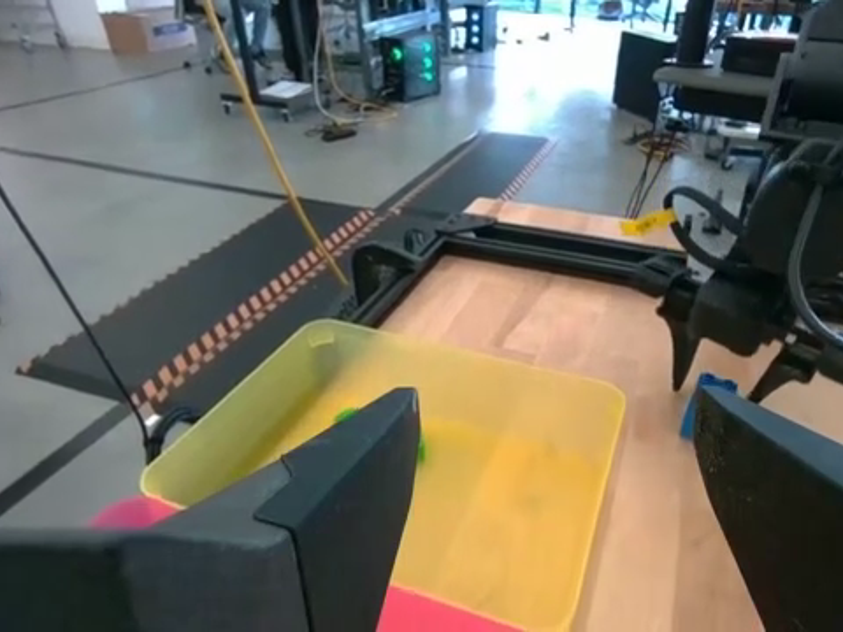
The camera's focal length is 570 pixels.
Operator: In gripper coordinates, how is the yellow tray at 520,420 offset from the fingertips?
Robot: right: 0.1 inches, down: 6.4 inches, forward: 11.2 inches
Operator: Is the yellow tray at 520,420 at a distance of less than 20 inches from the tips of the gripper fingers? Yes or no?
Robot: yes
